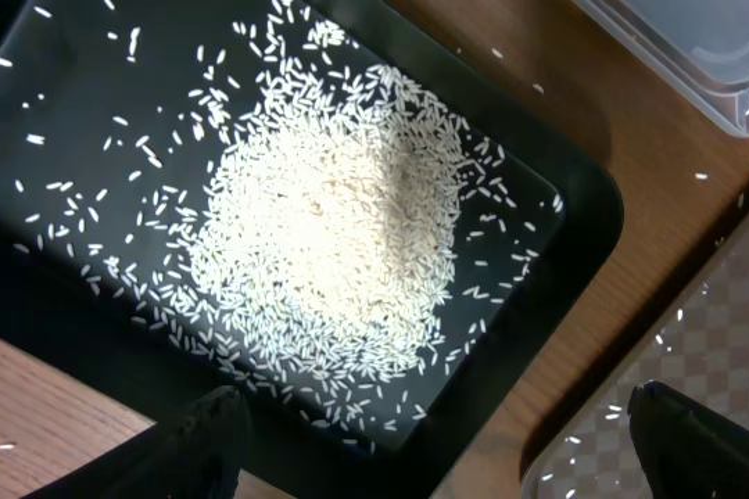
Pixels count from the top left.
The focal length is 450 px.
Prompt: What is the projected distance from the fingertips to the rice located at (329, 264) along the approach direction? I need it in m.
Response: 0.117 m

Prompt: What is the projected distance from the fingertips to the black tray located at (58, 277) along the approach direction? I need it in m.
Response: 0.107 m

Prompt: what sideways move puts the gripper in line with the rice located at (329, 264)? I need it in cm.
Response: left 5.0 cm

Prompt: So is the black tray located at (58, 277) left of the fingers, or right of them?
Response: left

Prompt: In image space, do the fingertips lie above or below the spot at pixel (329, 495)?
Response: above

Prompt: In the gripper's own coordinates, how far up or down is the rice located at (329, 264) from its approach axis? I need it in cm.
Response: down 2.7 cm

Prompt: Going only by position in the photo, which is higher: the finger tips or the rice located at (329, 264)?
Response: the rice located at (329, 264)

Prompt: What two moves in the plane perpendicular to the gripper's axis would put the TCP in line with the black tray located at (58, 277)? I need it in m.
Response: left 0.173 m, down 0.029 m

